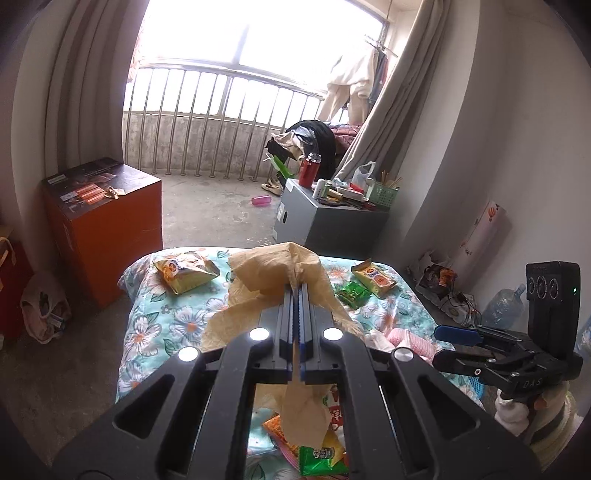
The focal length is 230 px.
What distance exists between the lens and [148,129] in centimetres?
152.0

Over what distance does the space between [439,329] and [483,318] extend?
151.3 cm

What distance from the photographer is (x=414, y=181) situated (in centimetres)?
126.0

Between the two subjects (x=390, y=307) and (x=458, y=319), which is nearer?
(x=390, y=307)

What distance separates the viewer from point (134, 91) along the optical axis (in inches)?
48.97

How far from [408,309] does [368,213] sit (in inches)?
33.66

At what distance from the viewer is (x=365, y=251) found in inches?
55.85

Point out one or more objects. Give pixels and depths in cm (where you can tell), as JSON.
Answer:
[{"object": "crumpled tan paper bag", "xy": [273, 281], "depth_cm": 12.8}, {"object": "water jug", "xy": [502, 307]}, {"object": "grey cabinet", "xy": [325, 222], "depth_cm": 109.9}, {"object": "orange cabinet", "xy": [107, 225], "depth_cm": 57.0}]

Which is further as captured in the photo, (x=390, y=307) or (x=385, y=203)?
(x=385, y=203)

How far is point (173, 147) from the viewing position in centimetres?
173.0

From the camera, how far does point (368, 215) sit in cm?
123.1

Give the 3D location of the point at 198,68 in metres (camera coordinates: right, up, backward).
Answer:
(-0.815, 1.378, -1.372)

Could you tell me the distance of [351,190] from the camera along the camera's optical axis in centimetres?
122.0

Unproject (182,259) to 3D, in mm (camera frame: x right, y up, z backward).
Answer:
(-196, -41, -353)

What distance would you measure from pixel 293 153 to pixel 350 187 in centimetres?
54.2

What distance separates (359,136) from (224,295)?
128.6 cm

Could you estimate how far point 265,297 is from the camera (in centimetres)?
13.1

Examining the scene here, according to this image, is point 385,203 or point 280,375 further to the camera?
point 385,203
